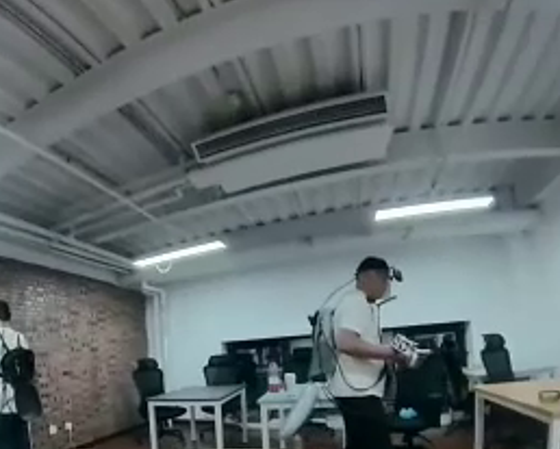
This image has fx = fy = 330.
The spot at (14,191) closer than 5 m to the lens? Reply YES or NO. YES
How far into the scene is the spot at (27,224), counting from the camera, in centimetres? Approximately 267.2 cm
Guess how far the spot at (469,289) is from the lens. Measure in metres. Approximately 4.515 m
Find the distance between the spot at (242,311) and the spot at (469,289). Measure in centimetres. Approximately 332.7 cm
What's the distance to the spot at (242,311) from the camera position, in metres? Approximately 5.011 m
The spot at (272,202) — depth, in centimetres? Approximately 447.1 cm
